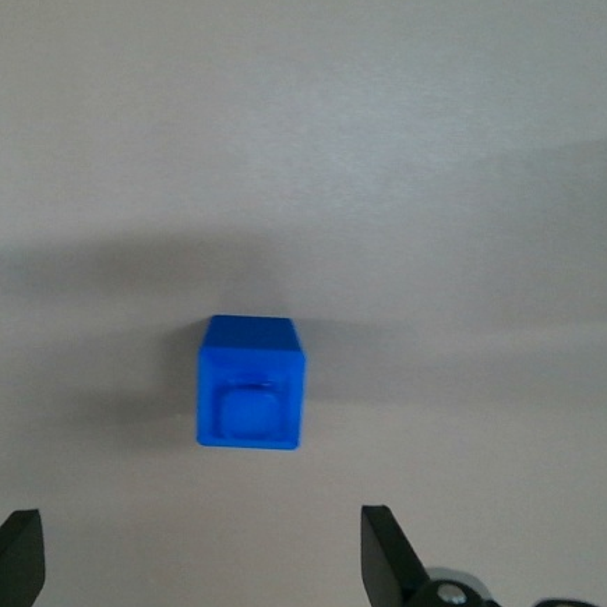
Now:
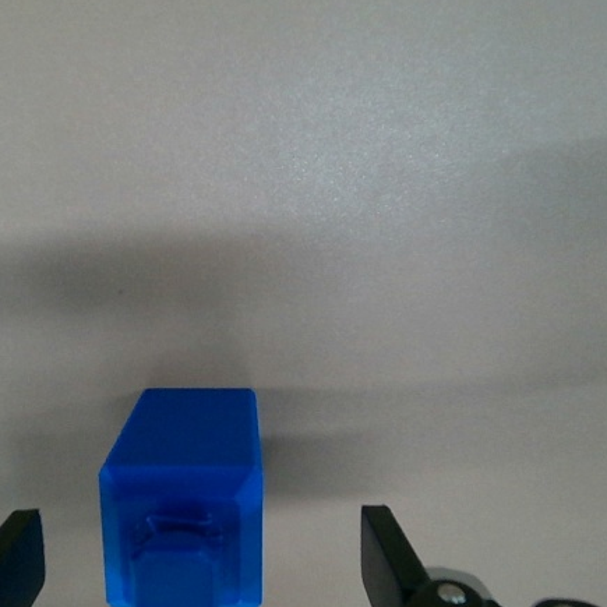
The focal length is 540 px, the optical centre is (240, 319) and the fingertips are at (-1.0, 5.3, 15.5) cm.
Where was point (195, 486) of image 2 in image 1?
[261, 362]
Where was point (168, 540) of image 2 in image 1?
[244, 391]
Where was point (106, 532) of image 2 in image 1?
[202, 389]
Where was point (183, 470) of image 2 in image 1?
[253, 352]
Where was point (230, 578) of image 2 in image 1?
[281, 425]
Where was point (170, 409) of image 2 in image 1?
[237, 322]
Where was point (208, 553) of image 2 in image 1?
[274, 395]
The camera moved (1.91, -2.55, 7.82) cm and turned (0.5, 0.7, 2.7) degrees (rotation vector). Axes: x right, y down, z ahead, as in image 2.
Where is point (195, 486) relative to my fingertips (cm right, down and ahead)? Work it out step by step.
In image 1: (261, 362)
Lens distortion: small
Corrected for the turn = (261, 362) rotated by (-0.5, -0.7, -2.7) degrees = (257, 366)
Disparity in y = 366 - 486 = -120 px
Pixels from centre = 366 - 319 = 47 px
Depth = (focal length · move down - pixels from centre · move ahead) / disparity = (540 · (-2.55) - 47 · 7.82) / (-120) = (-1377 - 367.54) / (-120) = -1744.54 / (-120) = 14.5 cm
Right of the camera = (x - centre x) · depth / focal length = (195 - 240) · 14.5 / 540 = -1.2 cm
Down from the camera = (y - centre y) · depth / focal length = (486 - 319) · 14.5 / 540 = 4.5 cm
Offset = (right, down, depth) - fingertips = (-1.2, 4.5, 14.5) - (-1.0, 5.3, 15.5) = (-0.2, -0.8, -1.0) cm
Between the fingers? yes
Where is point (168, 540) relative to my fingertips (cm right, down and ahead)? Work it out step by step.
In image 1: (244, 391)
Lens distortion: small
Corrected for the turn = (244, 391) rotated by (-0.5, -0.7, -2.7) degrees = (241, 396)
Disparity in y = 396 - 540 = -144 px
Pixels from centre = 396 - 319 = 77 px
Depth = (focal length · move down - pixels from centre · move ahead) / disparity = (540 · (-2.55) - 77 · 7.82) / (-144) = (-1377 - 602.14) / (-144) = -1979.14 / (-144) = 13.7 cm
Right of the camera = (x - centre x) · depth / focal length = (168 - 240) · 13.7 / 540 = -1.8 cm
Down from the camera = (y - centre y) · depth / focal length = (540 - 319) · 13.7 / 540 = 5.6 cm
Offset = (right, down, depth) - fingertips = (-1.8, 5.6, 13.7) - (-1.0, 5.3, 15.5) = (-0.8, 0.3, -1.8) cm
Between the fingers? yes
